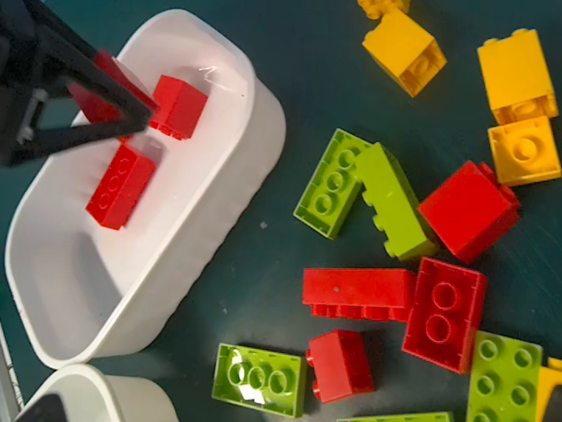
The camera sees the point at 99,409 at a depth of 377 mm.
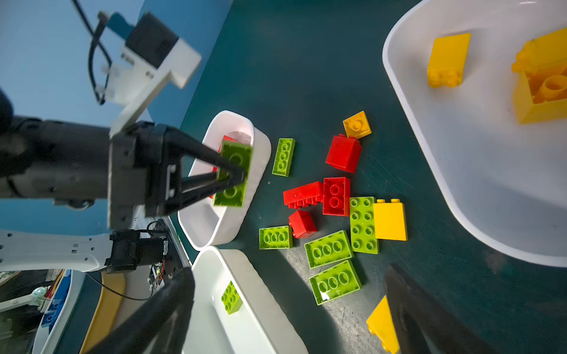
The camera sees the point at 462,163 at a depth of 212 mm.
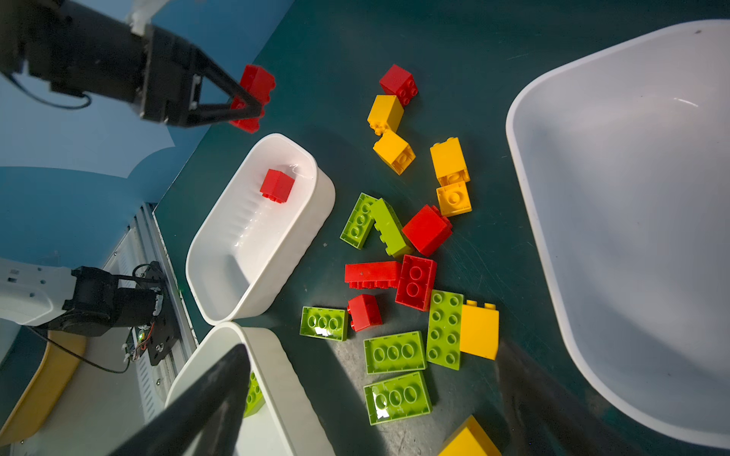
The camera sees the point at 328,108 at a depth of 443 mm.
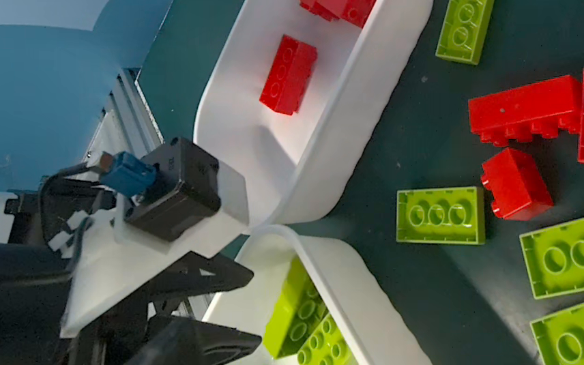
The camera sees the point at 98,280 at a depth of 255 mm.
